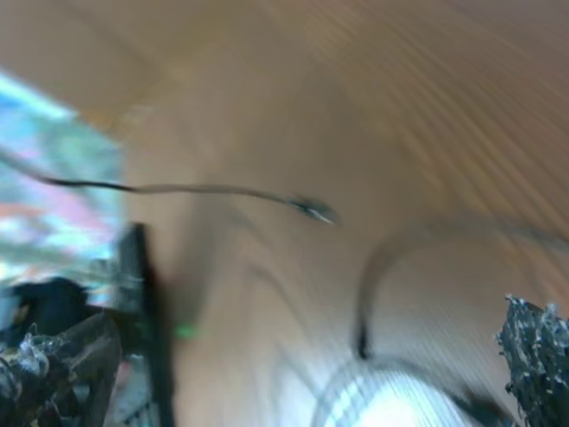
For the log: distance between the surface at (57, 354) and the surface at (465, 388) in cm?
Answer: 27.8 cm
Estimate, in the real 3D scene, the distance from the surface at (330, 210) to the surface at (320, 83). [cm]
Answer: 19.2 cm
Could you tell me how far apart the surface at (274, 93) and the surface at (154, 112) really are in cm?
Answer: 36.8 cm
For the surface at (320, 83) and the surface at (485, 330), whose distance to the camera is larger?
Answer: the surface at (320, 83)
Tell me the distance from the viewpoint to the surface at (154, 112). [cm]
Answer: 82.5 cm
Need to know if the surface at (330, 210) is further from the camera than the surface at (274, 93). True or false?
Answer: false
